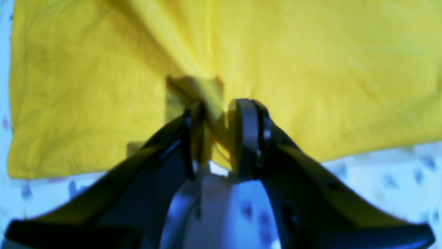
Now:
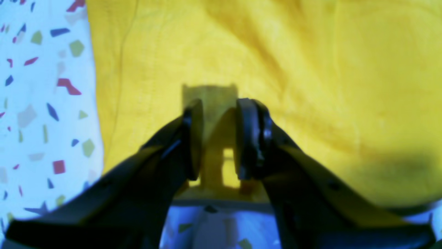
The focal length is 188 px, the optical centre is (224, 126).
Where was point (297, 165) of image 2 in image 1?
on the gripper
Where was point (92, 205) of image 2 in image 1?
on the gripper
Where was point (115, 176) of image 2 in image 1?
on the gripper
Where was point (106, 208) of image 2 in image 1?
on the gripper
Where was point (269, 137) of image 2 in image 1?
on the gripper
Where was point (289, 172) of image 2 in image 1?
on the gripper
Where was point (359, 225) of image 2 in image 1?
on the gripper
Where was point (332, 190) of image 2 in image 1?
on the gripper
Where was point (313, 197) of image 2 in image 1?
on the gripper
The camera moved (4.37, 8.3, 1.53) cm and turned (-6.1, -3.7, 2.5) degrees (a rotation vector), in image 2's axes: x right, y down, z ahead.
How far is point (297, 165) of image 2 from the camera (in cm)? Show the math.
Same point in image 1: it moves with the camera, so can't triangulate
Estimated depth ≈ 7.2 cm
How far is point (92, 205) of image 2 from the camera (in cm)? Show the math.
Same point in image 1: it moves with the camera, so can't triangulate
Estimated depth ≈ 5.2 cm
